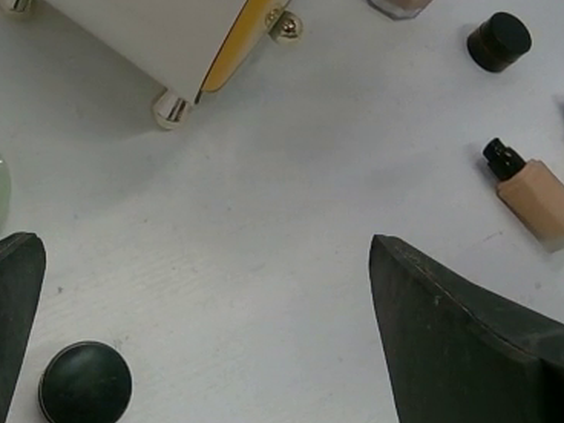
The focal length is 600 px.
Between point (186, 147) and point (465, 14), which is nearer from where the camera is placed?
point (186, 147)

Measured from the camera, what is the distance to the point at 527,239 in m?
0.506

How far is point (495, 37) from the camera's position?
0.538 metres

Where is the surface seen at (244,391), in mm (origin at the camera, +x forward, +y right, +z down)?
(363, -23, 107)

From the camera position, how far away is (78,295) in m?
0.340

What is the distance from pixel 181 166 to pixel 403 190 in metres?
0.176

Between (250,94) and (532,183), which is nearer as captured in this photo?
(250,94)

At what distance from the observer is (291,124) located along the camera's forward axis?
1.469 feet

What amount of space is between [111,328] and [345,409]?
0.155 m

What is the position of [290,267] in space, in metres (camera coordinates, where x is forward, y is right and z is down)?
(0.406, 0.005, 0.037)

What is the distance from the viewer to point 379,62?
20.05 inches

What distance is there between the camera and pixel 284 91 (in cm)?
45.6

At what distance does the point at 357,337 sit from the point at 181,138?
177mm

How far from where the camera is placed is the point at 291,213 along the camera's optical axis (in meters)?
0.421

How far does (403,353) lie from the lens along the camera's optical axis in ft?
0.411

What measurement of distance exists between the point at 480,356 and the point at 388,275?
1.91 inches

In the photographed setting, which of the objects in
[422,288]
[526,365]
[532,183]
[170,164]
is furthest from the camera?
[532,183]

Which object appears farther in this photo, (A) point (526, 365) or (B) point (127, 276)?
(B) point (127, 276)

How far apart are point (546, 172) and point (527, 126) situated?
0.259ft

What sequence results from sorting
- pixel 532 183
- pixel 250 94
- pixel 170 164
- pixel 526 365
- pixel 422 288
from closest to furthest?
pixel 526 365
pixel 422 288
pixel 170 164
pixel 250 94
pixel 532 183

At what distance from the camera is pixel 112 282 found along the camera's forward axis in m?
0.351

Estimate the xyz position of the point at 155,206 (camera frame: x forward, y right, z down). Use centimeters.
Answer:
(37.9, -8.1, -0.3)

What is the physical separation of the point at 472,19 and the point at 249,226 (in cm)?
33.3
